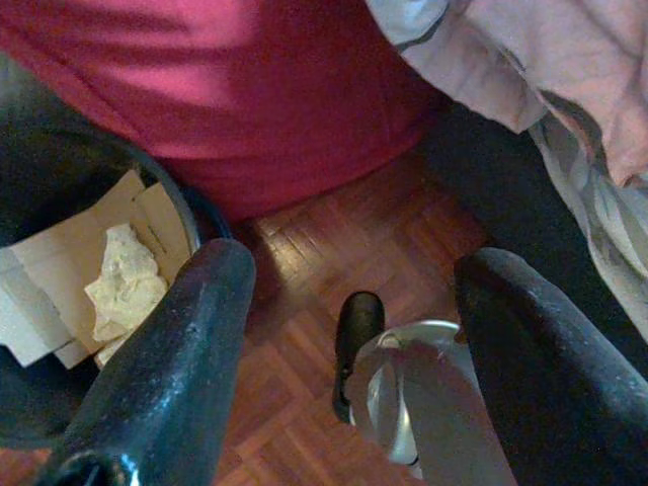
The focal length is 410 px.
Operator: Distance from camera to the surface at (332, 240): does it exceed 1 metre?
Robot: no
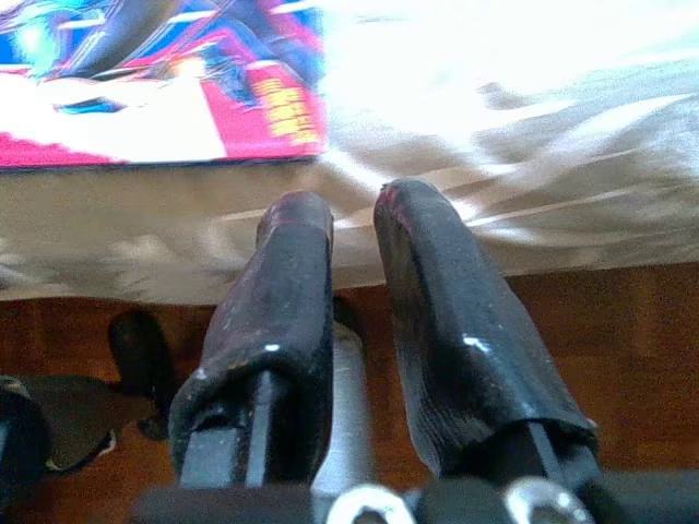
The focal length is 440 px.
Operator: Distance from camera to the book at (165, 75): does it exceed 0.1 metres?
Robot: yes
